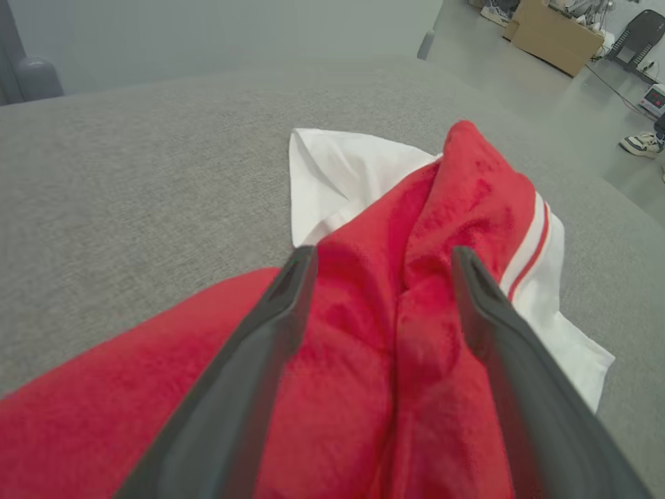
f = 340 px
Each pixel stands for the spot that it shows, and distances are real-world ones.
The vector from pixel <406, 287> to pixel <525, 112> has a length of 179.2 cm.
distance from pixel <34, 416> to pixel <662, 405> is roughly 32.1 cm
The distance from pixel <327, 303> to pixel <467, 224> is 6.6 cm.
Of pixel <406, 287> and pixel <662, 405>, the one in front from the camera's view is pixel <406, 287>.
